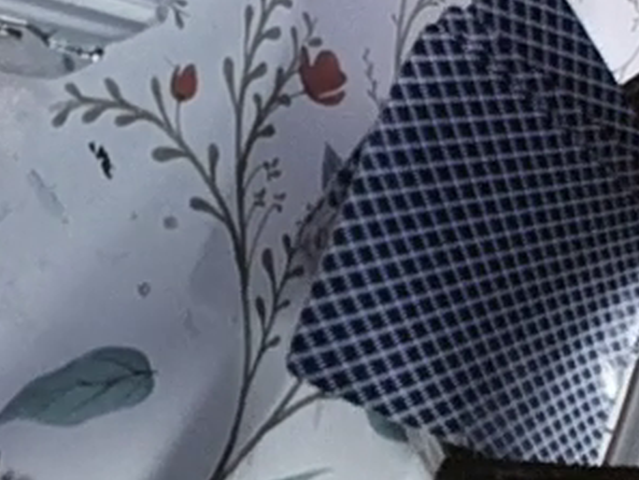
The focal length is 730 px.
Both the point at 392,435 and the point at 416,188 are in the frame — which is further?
the point at 392,435

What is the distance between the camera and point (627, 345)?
0.470 ft

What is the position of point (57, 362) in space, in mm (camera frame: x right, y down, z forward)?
(-37, 18, 100)

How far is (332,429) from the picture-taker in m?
0.136

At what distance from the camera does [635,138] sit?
14.2 cm

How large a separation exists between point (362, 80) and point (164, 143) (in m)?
0.050

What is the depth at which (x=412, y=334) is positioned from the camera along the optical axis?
11.4 centimetres

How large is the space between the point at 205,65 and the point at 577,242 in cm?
7.6

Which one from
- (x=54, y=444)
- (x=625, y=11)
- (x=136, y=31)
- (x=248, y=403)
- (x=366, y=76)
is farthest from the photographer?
(x=625, y=11)

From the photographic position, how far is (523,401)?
0.127 meters

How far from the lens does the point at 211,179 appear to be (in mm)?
120

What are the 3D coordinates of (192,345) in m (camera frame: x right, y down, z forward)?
(-0.020, 0.017, 0.116)

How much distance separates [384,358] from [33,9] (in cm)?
7.1

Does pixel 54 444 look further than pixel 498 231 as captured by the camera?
No

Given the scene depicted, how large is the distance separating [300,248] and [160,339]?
3.3cm

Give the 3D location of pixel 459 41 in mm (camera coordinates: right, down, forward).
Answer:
(24, -33, 120)

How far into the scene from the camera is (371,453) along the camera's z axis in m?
0.143

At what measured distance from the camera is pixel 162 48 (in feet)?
0.374

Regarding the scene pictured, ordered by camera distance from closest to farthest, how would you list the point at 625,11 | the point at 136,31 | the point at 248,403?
the point at 136,31, the point at 248,403, the point at 625,11

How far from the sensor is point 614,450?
0.230 metres

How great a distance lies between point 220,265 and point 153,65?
0.113 feet

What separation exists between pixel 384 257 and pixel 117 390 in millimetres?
45

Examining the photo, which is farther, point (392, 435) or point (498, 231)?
point (392, 435)
